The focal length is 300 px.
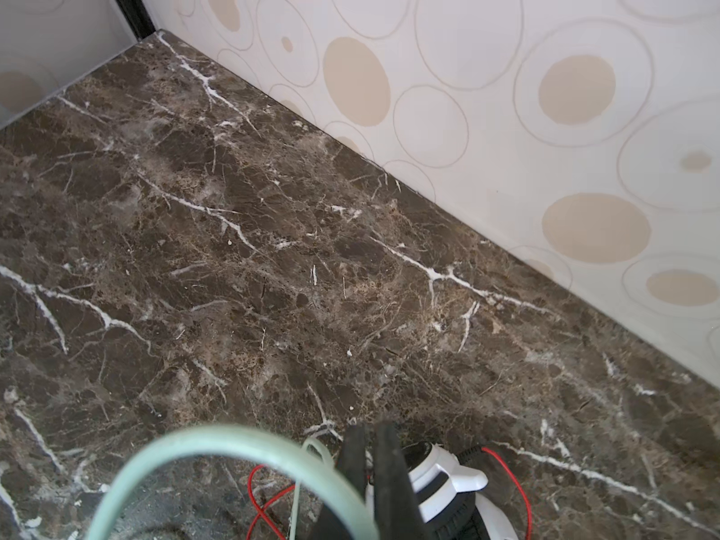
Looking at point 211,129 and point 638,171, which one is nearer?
point 638,171

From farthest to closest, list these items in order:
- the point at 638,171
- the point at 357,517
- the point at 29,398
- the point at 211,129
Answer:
the point at 211,129
the point at 29,398
the point at 638,171
the point at 357,517

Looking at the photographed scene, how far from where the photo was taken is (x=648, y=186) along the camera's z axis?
0.904 feet

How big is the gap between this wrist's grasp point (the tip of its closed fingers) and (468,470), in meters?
0.207

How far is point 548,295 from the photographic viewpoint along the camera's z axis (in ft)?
1.357

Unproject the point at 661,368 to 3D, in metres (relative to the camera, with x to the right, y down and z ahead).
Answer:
(0.403, 0.123, 0.390)

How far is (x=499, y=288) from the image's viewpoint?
1.351 ft

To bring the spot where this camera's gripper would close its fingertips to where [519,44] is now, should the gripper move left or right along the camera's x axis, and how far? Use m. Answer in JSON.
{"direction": "right", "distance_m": 0.137}

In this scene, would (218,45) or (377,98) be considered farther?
(218,45)

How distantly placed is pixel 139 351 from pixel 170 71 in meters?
0.419

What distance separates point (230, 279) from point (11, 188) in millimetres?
311

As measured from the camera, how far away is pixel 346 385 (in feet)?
1.161

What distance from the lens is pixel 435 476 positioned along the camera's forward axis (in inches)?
9.92

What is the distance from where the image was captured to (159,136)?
45.5 cm

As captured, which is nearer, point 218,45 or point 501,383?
point 501,383

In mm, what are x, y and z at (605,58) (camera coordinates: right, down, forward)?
(193, -156, 229)

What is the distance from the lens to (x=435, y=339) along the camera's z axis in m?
0.380

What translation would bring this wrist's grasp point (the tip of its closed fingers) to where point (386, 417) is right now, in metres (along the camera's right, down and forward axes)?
(0.028, 0.107, 0.250)

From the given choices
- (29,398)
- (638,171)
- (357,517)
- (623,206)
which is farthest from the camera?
(29,398)

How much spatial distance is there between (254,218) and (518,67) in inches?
13.50

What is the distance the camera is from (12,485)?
0.301m

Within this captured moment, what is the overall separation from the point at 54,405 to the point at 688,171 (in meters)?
0.640

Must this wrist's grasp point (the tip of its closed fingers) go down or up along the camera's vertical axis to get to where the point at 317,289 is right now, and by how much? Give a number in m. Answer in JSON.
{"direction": "up", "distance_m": 0.026}

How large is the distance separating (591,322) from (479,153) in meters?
0.269

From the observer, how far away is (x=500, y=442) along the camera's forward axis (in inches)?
13.57

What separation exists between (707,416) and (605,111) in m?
0.401

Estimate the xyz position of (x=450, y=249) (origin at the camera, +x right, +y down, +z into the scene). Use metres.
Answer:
(0.129, -0.028, 0.426)
